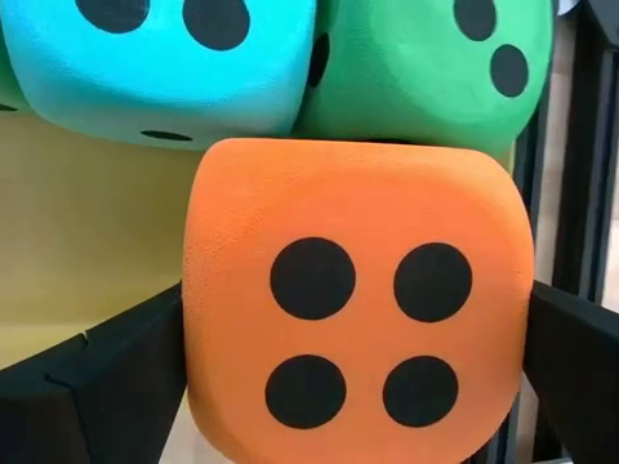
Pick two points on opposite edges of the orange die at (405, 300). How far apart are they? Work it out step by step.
True size ≈ 7.6 cm
Endpoints: (183, 300), (528, 300)
Size in pixels = 528 - 183 = 345 px
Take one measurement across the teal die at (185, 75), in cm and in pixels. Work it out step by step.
True size ≈ 7.7 cm
Endpoints: (16, 75), (306, 75)
Size in pixels = 306 - 16 = 290 px
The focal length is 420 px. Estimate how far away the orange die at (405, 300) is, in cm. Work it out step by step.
Distance from the camera = focal length * true size / size in pixels = 420 * 7.6 / 345 = 9.3 cm
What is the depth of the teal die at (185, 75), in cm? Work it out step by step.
Distance from the camera = focal length * true size / size in pixels = 420 * 7.7 / 290 = 11.2 cm
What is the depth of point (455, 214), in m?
0.089
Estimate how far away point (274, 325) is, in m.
0.089
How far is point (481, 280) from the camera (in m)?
0.091
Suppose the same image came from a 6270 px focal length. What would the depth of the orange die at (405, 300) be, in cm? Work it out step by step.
Distance from the camera = focal length * true size / size in pixels = 6270 * 7.6 / 345 = 138.1 cm
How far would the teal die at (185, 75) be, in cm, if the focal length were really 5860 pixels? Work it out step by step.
Distance from the camera = focal length * true size / size in pixels = 5860 * 7.7 / 290 = 155.6 cm
